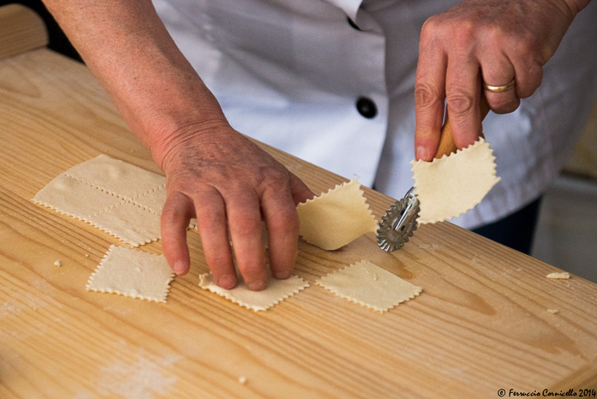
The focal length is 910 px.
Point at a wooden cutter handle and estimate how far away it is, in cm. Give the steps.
Position in the image: (448, 136)
Endpoints: (435, 157), (486, 99)
Apparent size = √((486 - 435)² + (157 - 99)²) = 77 px
Real size ≈ 6.1 cm
Depth = focal length · real size / apparent size = 910 · 6.1 / 77 = 72.1 cm
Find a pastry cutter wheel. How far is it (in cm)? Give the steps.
Position in the image: (410, 204)
Endpoints: (382, 248), (481, 94)
Apparent size = √((481 - 382)² + (248 - 94)²) = 183 px
Real size ≈ 14.6 cm
Depth = focal length · real size / apparent size = 910 · 14.6 / 183 = 72.6 cm
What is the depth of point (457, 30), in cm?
70.3
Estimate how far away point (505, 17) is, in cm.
71.0
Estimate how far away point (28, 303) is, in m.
0.657
